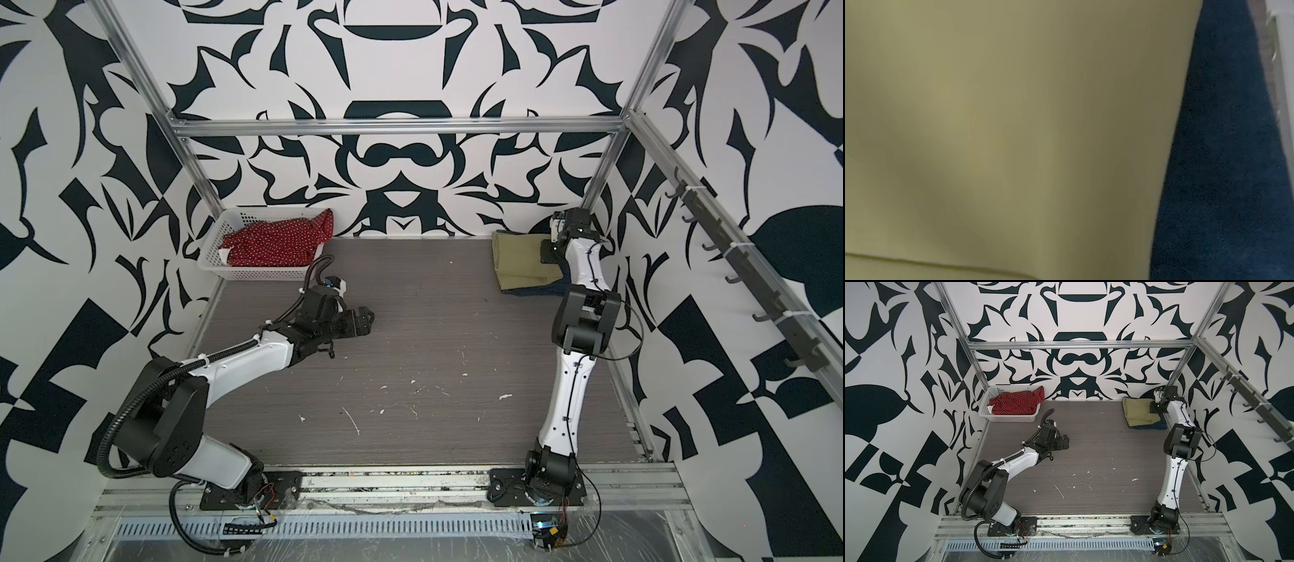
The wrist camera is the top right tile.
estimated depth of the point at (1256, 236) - 5.2 inches
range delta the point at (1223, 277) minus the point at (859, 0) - 0.8 inches
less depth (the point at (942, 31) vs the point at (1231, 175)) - The point at (942, 31)
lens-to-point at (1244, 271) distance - 5.1 inches
